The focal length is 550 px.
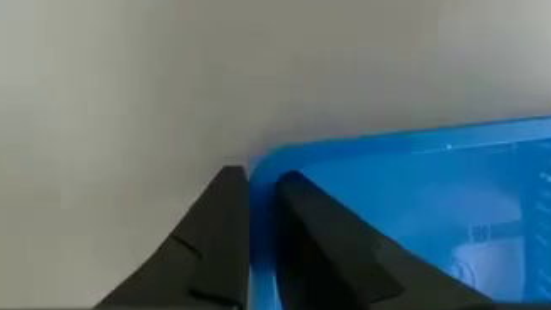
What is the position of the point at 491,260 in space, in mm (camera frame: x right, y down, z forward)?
(61, 30, 168)

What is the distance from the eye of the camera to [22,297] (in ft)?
0.455

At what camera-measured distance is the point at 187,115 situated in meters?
0.142

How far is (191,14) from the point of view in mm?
138

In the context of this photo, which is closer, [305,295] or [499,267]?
[305,295]

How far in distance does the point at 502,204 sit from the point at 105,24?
122 millimetres

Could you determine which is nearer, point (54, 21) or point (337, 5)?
point (54, 21)

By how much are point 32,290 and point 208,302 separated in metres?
0.098

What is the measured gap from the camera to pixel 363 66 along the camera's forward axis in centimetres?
15.3

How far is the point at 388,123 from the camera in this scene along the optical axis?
159 mm

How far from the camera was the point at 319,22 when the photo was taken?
0.148m

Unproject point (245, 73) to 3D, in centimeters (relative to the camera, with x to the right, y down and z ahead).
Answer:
(-0.8, -2.2, 14.5)

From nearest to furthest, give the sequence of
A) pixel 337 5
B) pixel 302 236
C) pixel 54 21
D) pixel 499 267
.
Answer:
pixel 302 236
pixel 54 21
pixel 337 5
pixel 499 267

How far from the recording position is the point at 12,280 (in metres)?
0.137

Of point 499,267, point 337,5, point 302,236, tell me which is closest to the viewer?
point 302,236

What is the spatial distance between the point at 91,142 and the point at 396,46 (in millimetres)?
87

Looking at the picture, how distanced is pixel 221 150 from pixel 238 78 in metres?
0.020

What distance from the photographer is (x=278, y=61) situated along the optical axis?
0.481 ft

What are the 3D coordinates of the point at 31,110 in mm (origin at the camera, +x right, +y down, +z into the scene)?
(-61, -11, 130)

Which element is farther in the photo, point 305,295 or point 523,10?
point 523,10

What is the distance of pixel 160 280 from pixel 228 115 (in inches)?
3.35

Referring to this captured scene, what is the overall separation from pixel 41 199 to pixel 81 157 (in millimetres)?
15

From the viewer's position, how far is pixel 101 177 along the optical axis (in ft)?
0.455
